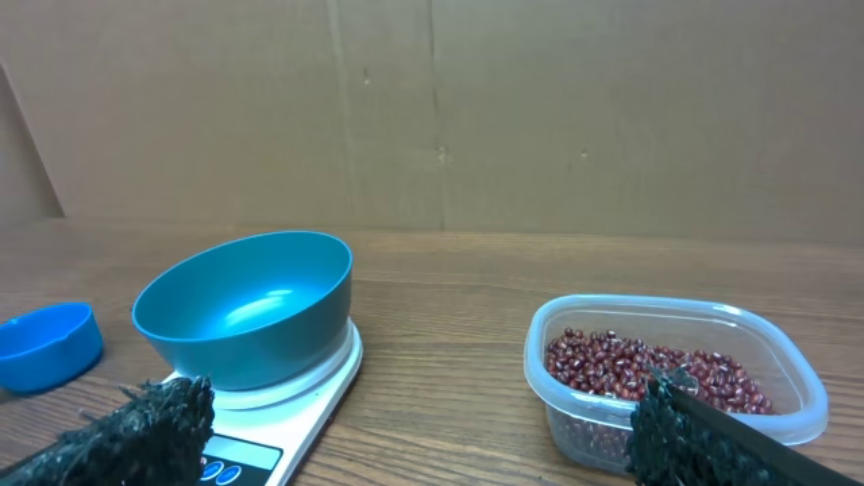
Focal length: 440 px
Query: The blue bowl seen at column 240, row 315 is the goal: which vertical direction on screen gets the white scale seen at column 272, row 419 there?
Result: Up
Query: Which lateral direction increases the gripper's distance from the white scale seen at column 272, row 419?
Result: Right
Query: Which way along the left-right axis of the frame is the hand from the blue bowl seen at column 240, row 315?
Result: Right
